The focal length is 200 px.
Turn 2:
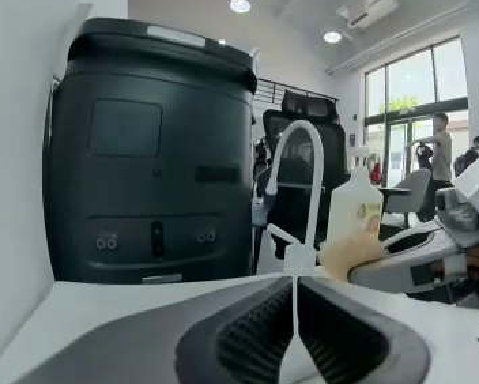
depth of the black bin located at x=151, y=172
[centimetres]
46.8 cm
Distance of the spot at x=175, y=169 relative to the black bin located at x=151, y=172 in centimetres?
5.2 cm
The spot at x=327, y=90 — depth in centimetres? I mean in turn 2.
619.3 cm
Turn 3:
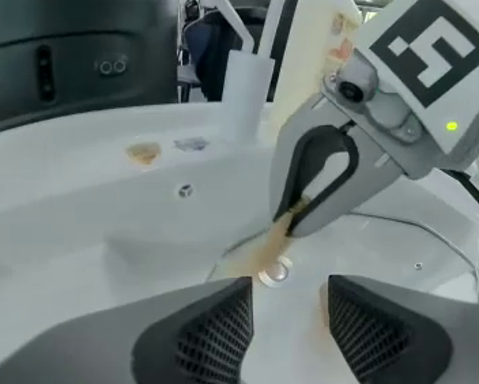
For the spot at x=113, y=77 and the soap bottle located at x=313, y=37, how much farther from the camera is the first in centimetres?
11.0 cm
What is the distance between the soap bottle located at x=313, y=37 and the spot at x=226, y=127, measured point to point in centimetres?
17.5 cm
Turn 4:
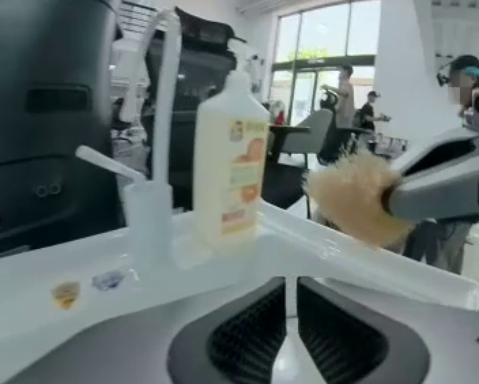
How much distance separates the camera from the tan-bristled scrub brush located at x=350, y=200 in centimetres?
12.4 cm
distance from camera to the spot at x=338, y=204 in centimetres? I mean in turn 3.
13.7 cm
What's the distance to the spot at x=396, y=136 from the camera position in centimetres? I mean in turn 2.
448.5 cm
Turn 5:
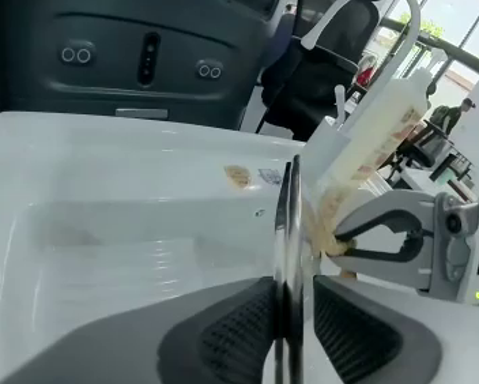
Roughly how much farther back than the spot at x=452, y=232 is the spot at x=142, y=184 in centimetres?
11.5 cm
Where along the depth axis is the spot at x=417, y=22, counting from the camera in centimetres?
15.2 cm
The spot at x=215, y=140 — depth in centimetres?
30.2 cm
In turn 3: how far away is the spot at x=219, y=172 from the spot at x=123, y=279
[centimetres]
15.4 cm
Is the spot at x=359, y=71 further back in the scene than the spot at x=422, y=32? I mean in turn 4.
Yes
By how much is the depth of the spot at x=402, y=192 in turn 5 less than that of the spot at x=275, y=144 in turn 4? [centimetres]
80.0 cm
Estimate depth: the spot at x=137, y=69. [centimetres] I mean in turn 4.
34.3 cm
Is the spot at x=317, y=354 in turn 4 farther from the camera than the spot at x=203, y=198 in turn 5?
No
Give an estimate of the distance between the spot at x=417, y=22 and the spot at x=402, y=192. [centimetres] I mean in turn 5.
24.1 cm
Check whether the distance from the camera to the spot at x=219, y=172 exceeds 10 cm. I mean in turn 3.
Yes
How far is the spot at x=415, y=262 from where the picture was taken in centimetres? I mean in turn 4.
23.1 cm
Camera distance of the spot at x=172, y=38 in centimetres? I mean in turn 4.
20.7 cm
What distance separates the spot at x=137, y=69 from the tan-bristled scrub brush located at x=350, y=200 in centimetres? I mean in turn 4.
41.6 cm
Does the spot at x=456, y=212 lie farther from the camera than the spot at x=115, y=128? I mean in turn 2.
No
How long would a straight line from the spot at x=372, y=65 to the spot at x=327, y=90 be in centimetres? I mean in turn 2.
177.1 cm
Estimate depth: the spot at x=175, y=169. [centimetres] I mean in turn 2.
48.7 cm
